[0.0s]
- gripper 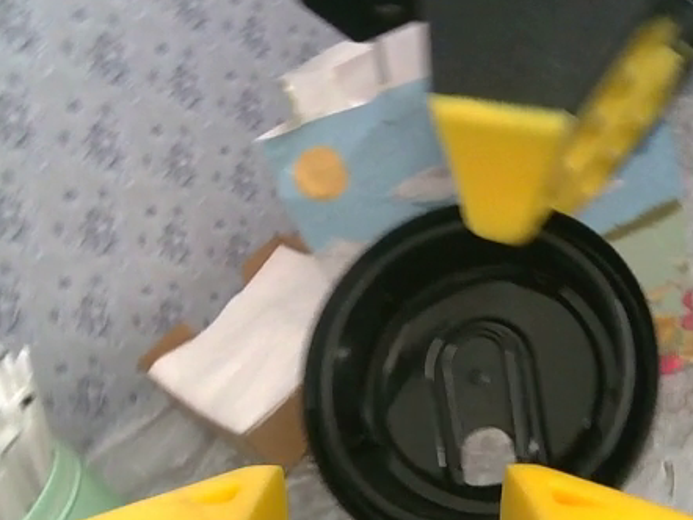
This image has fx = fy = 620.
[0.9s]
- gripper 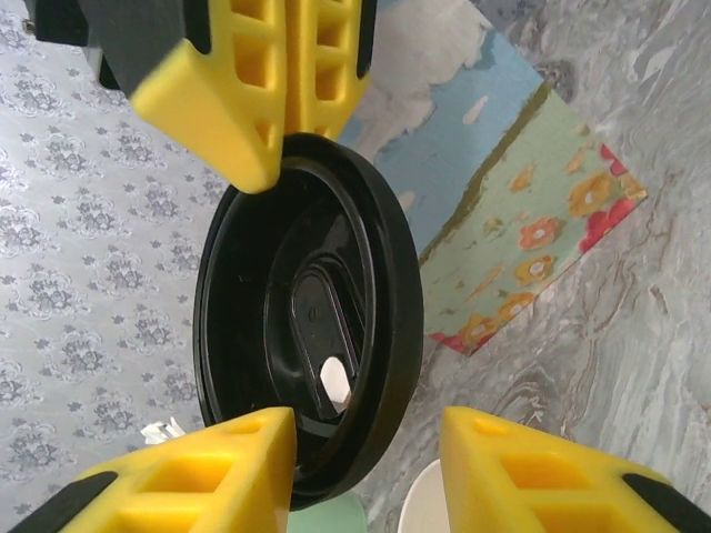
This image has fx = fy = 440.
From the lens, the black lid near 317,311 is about 11.7 centimeters away.
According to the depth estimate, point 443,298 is 36.1 centimeters from the camera.
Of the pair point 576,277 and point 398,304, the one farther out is point 576,277.
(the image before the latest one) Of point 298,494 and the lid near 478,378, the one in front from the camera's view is the lid near 478,378.
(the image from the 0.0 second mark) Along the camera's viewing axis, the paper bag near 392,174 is 32.0 centimeters out.
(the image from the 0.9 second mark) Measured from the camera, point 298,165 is 10.6 centimeters away.
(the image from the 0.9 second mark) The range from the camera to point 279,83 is 10.4 centimeters.
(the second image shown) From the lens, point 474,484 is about 6.5 centimeters away.
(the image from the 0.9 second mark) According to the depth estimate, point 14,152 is 54.8 centimeters from the camera.
